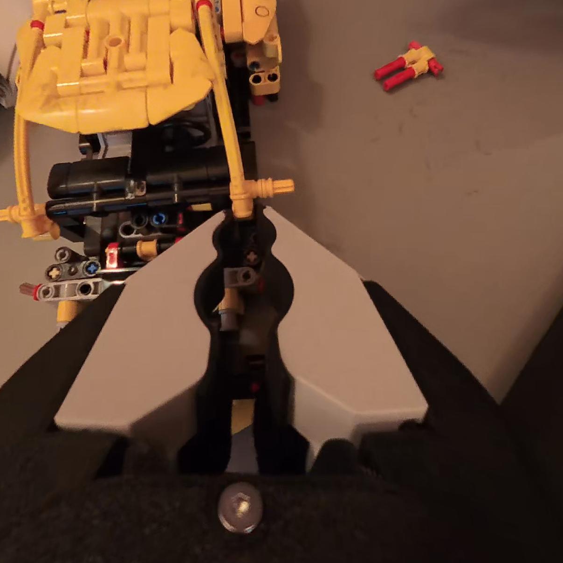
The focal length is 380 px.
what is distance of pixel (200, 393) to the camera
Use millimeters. 71 millimeters
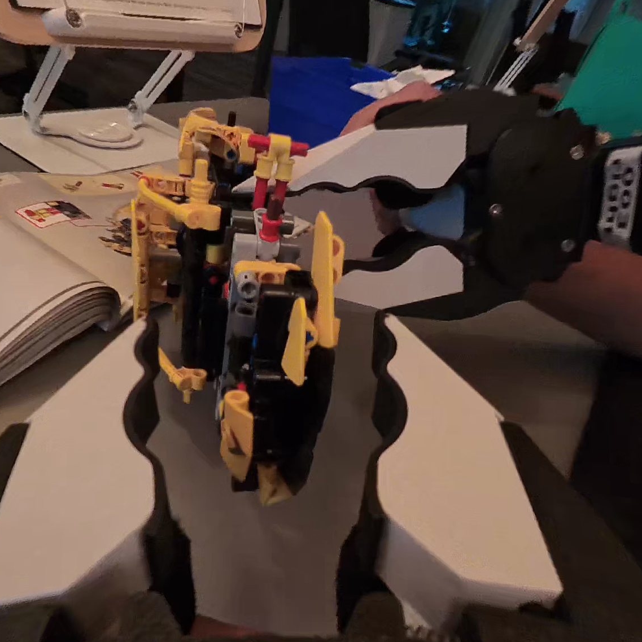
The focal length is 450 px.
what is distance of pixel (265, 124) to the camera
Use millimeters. 747 millimeters
